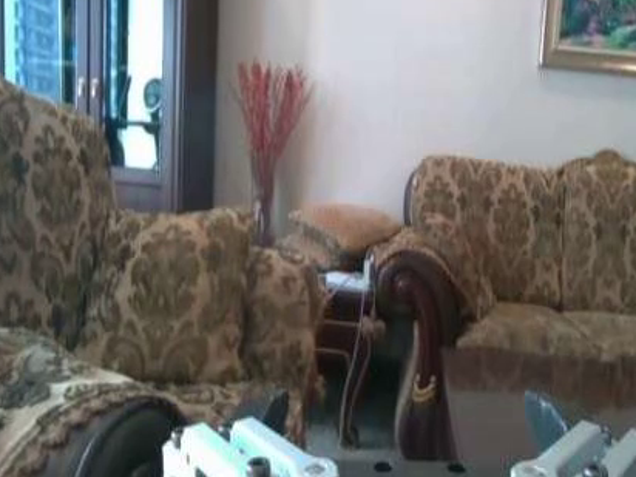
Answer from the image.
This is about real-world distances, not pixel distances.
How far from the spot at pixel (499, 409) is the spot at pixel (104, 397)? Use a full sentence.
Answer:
distance from the spot at pixel (104, 397) to the spot at pixel (499, 409) is roughly 2.7 feet
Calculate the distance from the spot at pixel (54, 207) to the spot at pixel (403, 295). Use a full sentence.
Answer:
As the crow flies, the spot at pixel (54, 207) to the spot at pixel (403, 295) is 3.8 feet.
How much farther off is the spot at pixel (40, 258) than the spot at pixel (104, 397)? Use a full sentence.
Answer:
Taking the spot at pixel (104, 397) as the reference, the spot at pixel (40, 258) is farther away by 2.3 feet.
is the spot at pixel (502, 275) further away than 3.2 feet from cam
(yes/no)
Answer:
yes
